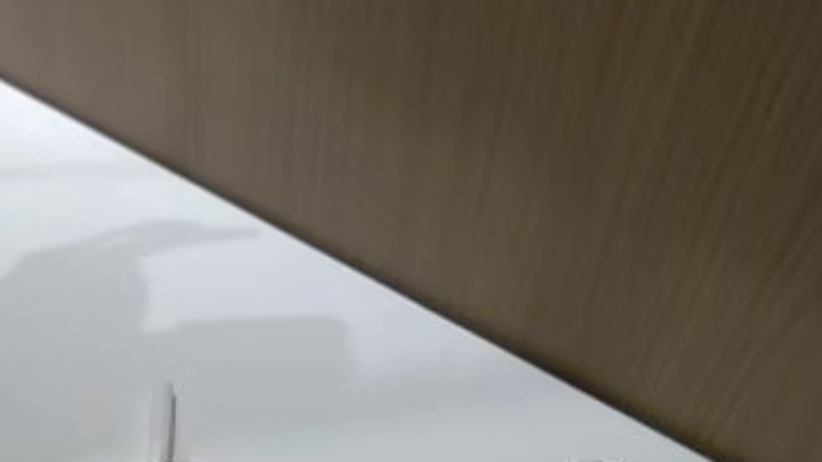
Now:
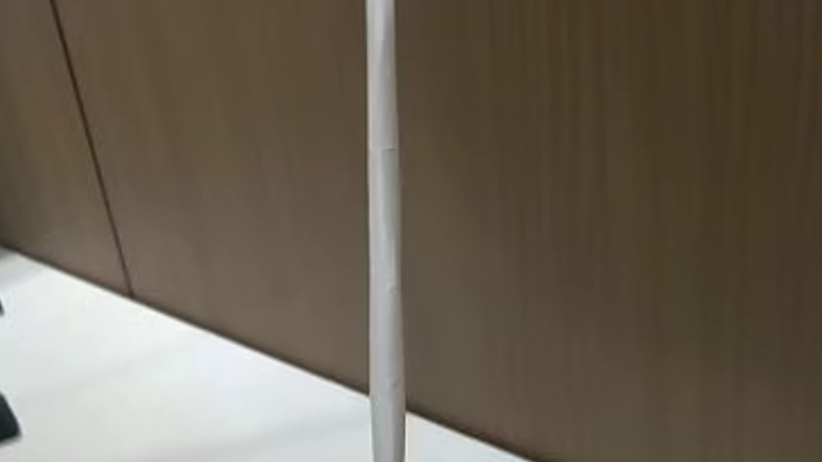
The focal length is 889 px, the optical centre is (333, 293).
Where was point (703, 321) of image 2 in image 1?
[461, 89]
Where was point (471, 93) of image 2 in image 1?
out of view
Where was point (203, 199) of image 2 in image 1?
out of view
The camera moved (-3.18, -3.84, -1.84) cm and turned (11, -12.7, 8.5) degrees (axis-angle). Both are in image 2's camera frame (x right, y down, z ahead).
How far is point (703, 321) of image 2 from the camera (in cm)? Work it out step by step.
In image 1: (461, 89)
Lens distortion: small
Corrected for the turn = (461, 89) rotated by (-11, 12.7, -8.5) degrees = (645, 225)
Disparity in y = 225 − 321 = -96 px
Pixels from centre = 225 − 293 = -68 px
Depth = (focal length × move down − pixels from centre × move ahead) / disparity = (889 × (-3.84) − (-68) × (-1.84)) / (-96) = (-3413.76 − 125.12) / (-96) = -3538.88 / (-96) = 36.9 cm
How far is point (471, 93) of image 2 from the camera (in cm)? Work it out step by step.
In image 1: out of view, so can't triangulate
Estimated depth ≈ 40.5 cm
